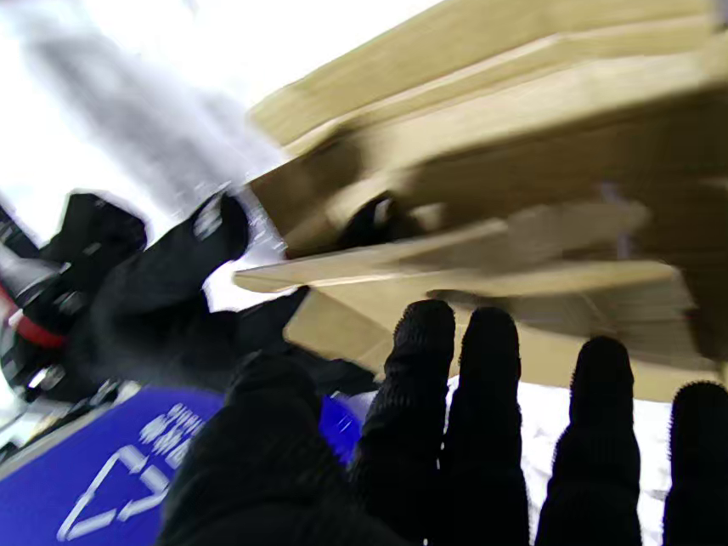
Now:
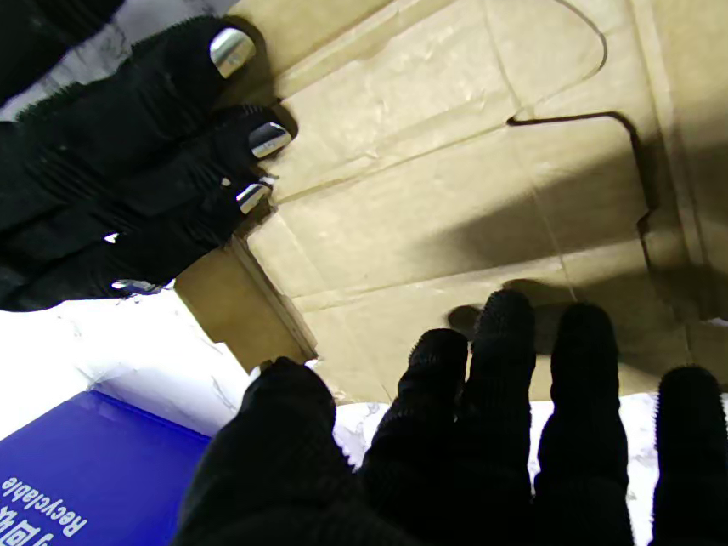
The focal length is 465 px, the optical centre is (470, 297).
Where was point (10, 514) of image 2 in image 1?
[178, 433]
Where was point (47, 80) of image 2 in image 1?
hidden
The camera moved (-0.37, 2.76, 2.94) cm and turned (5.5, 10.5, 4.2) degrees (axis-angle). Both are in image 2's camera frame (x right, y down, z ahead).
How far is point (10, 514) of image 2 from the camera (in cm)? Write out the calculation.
In image 1: (178, 433)
Lens distortion: too large to triangulate
Estimated depth ≈ 28.0 cm
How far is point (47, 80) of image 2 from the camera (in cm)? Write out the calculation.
In image 1: hidden, so can't triangulate
Estimated depth ≈ 19.4 cm
